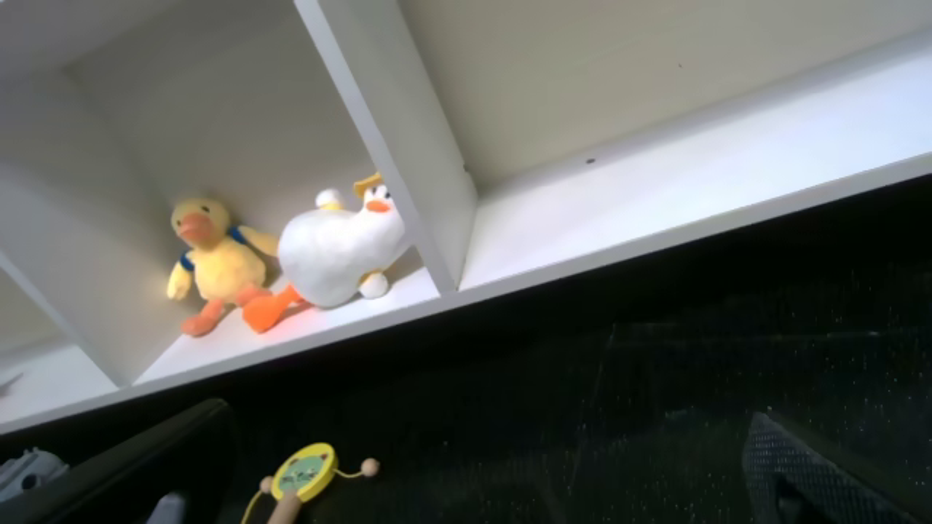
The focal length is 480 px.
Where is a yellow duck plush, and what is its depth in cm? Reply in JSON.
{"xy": [222, 264], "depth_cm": 44.8}
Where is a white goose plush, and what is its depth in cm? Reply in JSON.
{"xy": [341, 245], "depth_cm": 34.4}
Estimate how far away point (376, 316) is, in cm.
33.9
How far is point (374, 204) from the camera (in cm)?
34.5
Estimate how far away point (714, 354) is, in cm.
30.6
